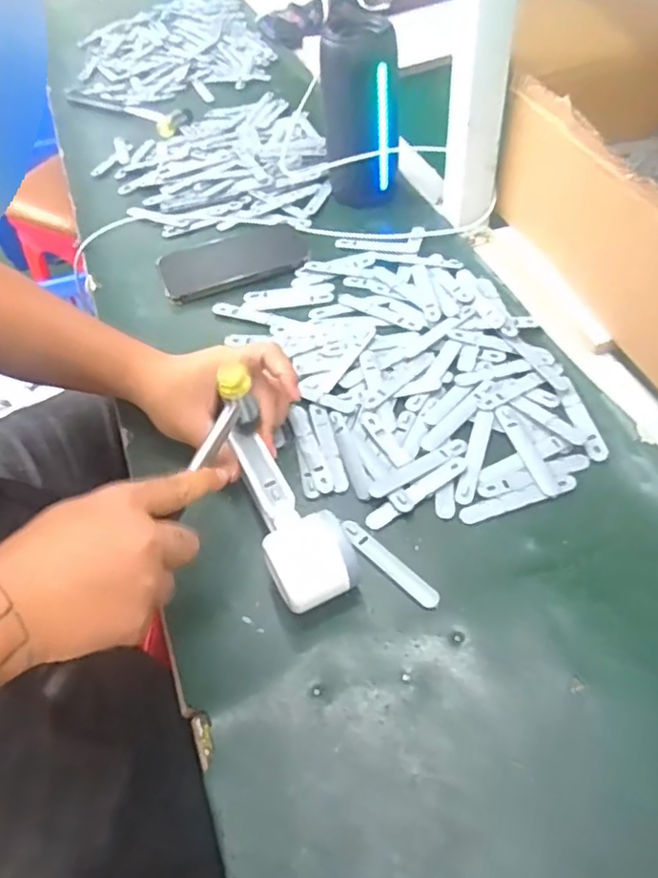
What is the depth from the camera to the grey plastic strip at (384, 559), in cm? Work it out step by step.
Edge pixels: (341, 524), (437, 606)
Actual span across the line of sight: about 9.4 cm
Apparent span = sqrt((437 - 341)^2 + (606 - 524)^2) = 126 px
Focal length: about 640 px
Distance from the camera = focal length * actual span / apparent span = 640 * 9.4 / 126 = 47.7 cm
